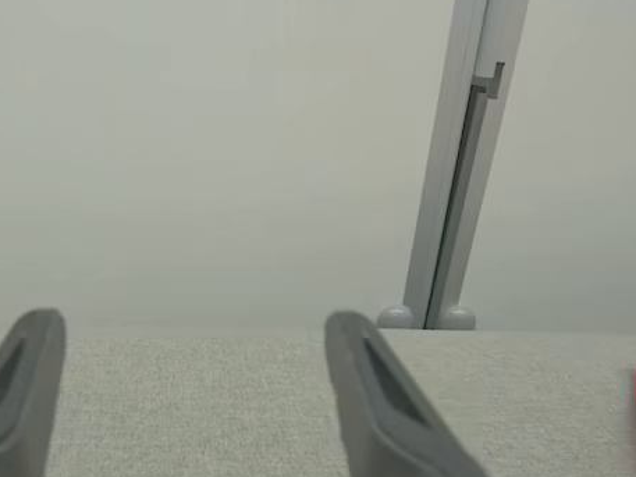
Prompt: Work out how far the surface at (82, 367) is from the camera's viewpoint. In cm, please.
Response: 36.9 cm

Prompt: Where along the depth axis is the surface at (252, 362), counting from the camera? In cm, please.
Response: 39.3 cm

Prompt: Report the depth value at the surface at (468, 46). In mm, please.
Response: 677 mm

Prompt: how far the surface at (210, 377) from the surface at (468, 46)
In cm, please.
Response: 44.4 cm

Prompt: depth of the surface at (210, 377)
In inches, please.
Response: 14.6 in

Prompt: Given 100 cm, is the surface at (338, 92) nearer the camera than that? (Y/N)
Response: Y

